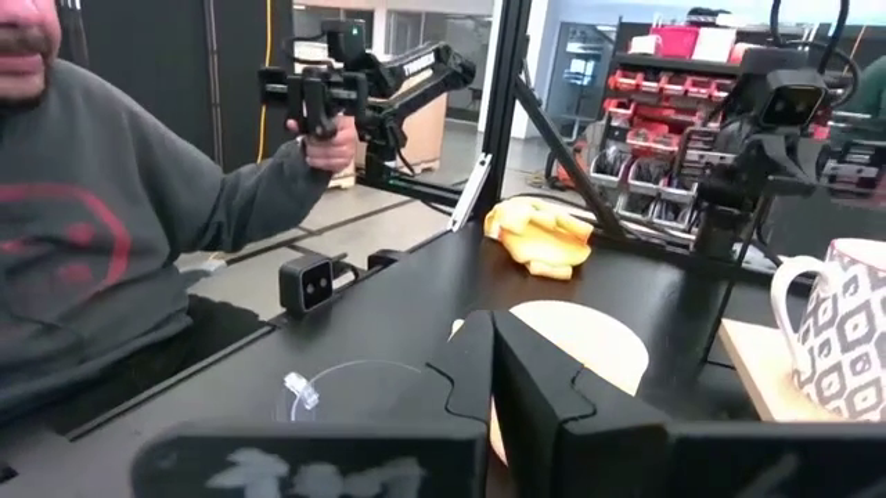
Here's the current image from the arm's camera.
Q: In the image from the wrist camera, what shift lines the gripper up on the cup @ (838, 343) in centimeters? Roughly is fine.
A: 24 to the right; 10 down
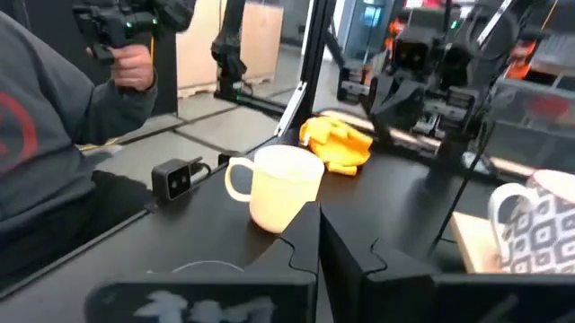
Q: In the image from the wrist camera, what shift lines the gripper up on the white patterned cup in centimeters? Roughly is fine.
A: 22 to the right; 11 down
